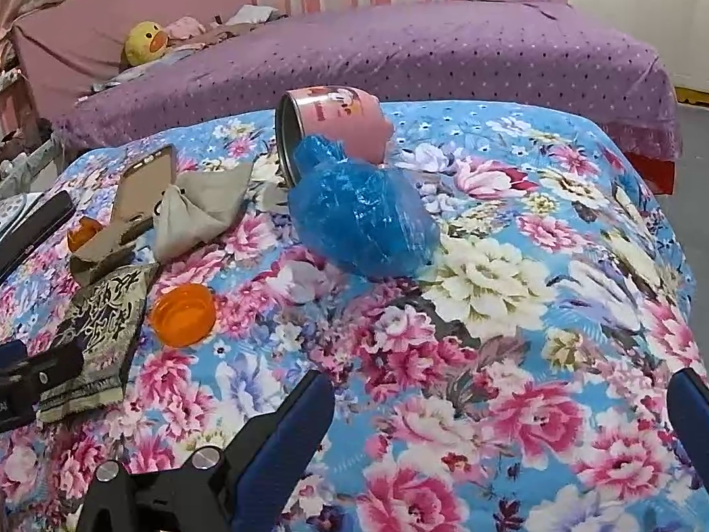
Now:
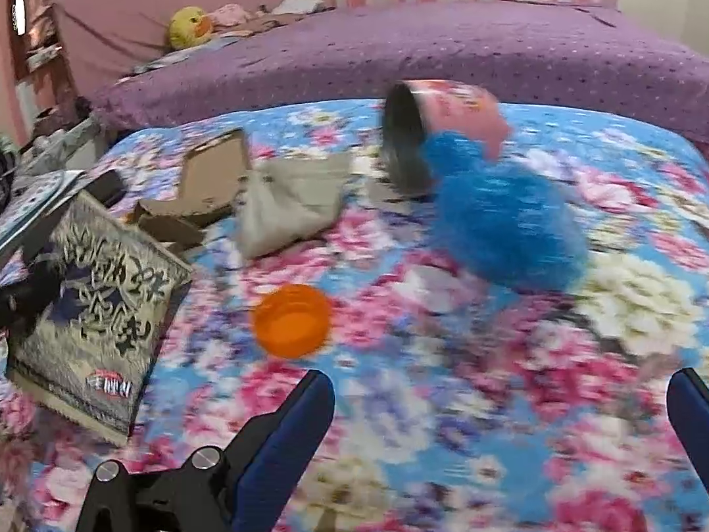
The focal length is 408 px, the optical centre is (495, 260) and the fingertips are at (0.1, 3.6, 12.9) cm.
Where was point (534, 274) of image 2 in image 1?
[380, 263]
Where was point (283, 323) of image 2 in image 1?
[177, 318]
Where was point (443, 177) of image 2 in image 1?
[303, 177]
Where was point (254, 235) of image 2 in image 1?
[162, 242]
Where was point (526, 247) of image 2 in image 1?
[366, 237]
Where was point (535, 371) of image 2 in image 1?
[374, 354]
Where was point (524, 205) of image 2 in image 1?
[361, 197]
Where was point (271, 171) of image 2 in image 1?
[185, 184]
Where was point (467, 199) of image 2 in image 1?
[313, 196]
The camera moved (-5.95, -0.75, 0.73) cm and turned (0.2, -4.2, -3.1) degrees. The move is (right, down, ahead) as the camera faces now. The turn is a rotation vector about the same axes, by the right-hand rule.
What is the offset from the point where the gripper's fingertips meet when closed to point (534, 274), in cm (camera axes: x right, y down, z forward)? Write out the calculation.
Same point in image 1: (380, 263)
Lens distortion: small
Corrected for the turn = (380, 263) rotated by (-0.2, 4.2, 3.1) degrees = (412, 259)
Parallax in x = 412 - 534 = -122 px
Pixels from centre = 412 - 495 = -83 px
Depth = (focal length * move right - pixels from centre * move ahead) / parallax = (408 * (-5.95) - (-83) * 0.73) / (-122) = (-2427.6 - (-60.59)) / (-122) = -2367.01 / (-122) = 19.4 cm
Right of the camera = (x - centre x) * depth / focal length = (534 - 495) * 19.4 / 408 = 1.9 cm
Down from the camera = (y - centre y) * depth / focal length = (274 - 260) * 19.4 / 408 = 0.7 cm
From the fingertips = (right, down, depth) - fingertips = (1.9, 0.7, 19.4) - (0.1, 3.6, 12.9) = (1.8, -2.9, 6.5) cm
Between the fingers? no
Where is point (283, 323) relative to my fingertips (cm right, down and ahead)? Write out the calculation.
Same point in image 1: (177, 318)
Lens distortion: too large to triangulate
Estimated depth ~ 17.4 cm
Right of the camera ~ -10.1 cm
Down from the camera ~ 3.0 cm
From the fingertips = (right, down, depth) - fingertips = (-10.1, 3.0, 17.4) - (0.1, 3.6, 12.9) = (-10.2, -0.6, 4.5) cm
Between the fingers? no
